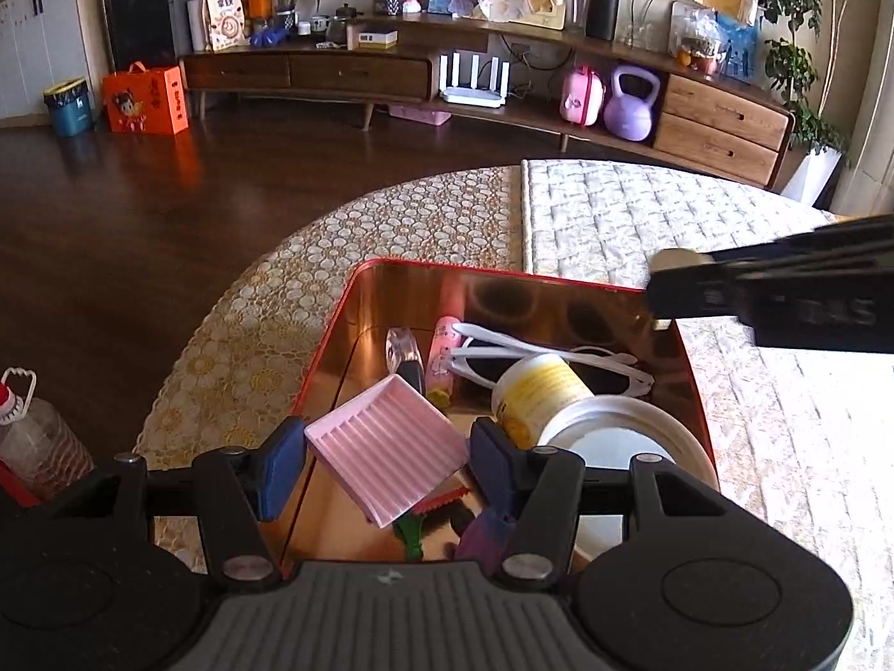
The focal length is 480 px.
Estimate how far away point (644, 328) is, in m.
0.253
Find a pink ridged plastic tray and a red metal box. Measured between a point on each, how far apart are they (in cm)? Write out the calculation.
Pink ridged plastic tray: pixel (387, 449), depth ≈ 15.1 cm
Red metal box: pixel (329, 328), depth ≈ 22.9 cm
Difference across the image ≈ 4.6 cm
Depth difference = 22.9 - 15.1 = 7.8 cm
Straight-line distance = √(difference across the image² + depth difference²) = √(4.6² + 7.8²) = 9.1 cm
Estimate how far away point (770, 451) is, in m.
0.224
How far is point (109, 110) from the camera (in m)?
1.930
